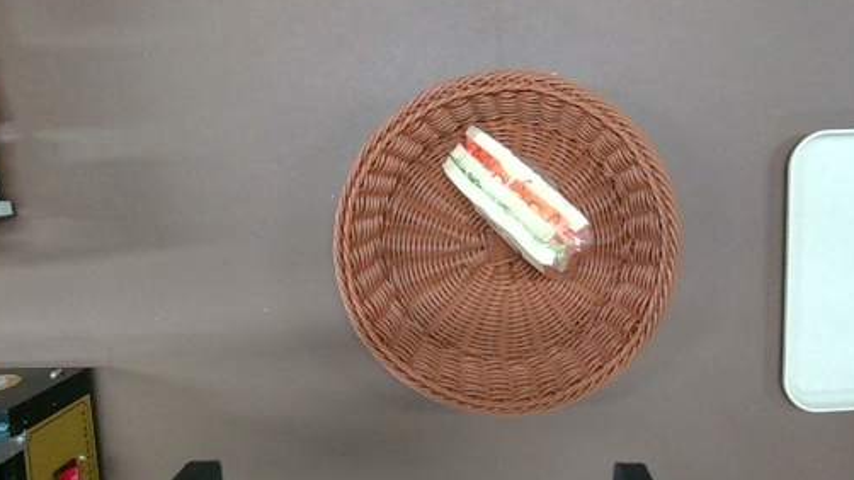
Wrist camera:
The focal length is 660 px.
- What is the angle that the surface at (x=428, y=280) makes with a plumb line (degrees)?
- approximately 88 degrees
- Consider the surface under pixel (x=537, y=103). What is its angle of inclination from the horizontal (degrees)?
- approximately 60 degrees
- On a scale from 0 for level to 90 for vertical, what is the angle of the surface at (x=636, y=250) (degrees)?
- approximately 51 degrees
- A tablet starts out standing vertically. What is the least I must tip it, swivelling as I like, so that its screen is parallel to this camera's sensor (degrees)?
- approximately 83 degrees
